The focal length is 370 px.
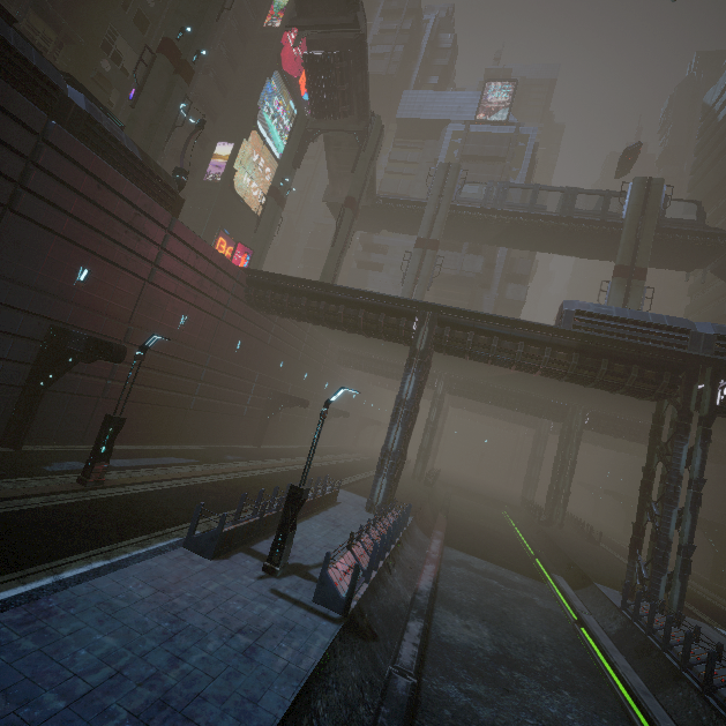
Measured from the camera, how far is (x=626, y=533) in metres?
48.2

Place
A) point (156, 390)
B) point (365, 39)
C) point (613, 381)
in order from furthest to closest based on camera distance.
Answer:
1. point (365, 39)
2. point (156, 390)
3. point (613, 381)

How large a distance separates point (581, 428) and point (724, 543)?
1368 cm

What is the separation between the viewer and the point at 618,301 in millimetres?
28889

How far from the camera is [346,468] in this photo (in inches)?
1345

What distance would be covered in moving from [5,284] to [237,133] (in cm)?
2985

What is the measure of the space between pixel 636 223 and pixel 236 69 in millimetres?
40352

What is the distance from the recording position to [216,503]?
14774mm

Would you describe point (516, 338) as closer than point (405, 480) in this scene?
Yes

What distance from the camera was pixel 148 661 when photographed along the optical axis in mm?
6283

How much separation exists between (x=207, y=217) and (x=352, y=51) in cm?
1839

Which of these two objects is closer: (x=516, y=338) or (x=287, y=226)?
(x=516, y=338)

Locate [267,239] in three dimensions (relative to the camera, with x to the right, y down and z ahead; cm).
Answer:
(-871, -1122, 3346)

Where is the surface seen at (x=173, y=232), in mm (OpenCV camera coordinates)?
(-9759, -6722, 18981)

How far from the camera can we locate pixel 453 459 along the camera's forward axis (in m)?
75.0

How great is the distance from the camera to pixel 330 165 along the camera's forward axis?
122 feet

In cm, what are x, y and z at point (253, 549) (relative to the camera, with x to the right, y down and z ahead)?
(-346, 590, 1167)

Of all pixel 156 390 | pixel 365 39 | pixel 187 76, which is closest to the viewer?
pixel 156 390

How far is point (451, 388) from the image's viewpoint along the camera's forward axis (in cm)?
4000

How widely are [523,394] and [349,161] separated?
95.6 ft

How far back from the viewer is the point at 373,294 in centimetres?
2201

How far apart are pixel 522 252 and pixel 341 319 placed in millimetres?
36616

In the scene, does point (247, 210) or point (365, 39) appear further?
point (247, 210)
